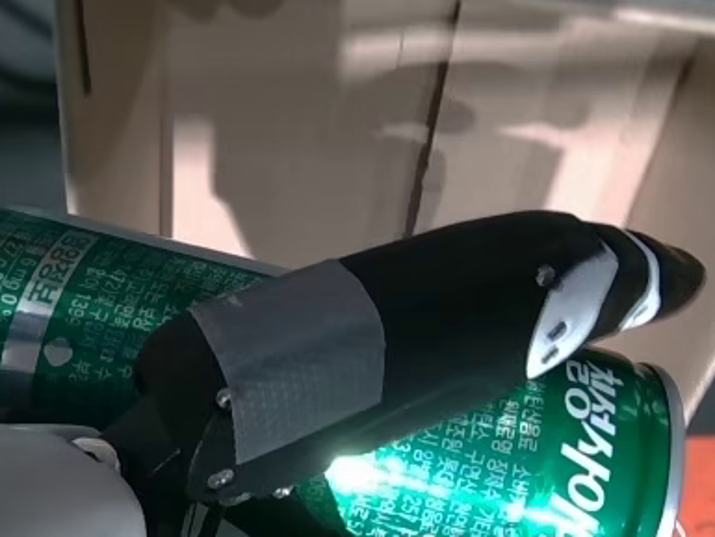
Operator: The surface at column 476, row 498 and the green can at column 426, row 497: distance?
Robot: I get 0.8 centimetres.
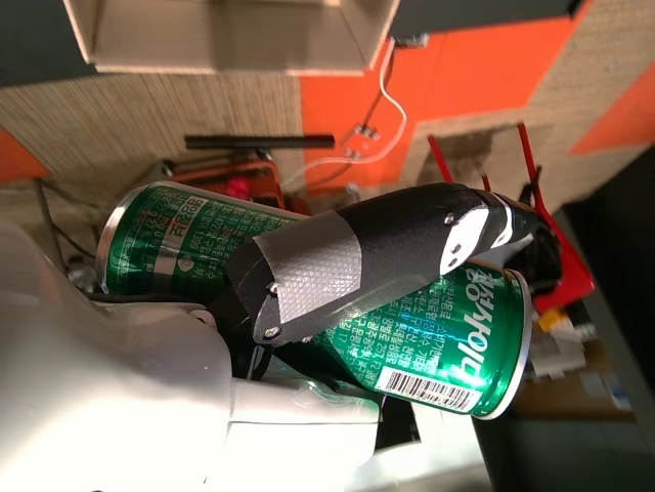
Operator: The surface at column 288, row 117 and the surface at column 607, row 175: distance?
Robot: I get 218.4 centimetres.
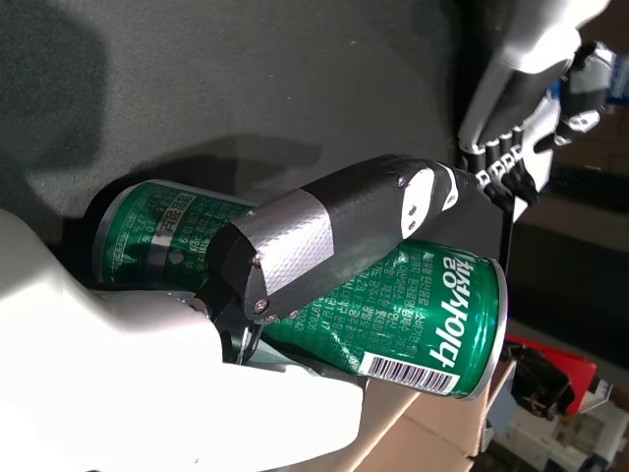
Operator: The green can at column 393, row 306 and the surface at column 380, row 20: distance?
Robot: I get 18.5 centimetres.
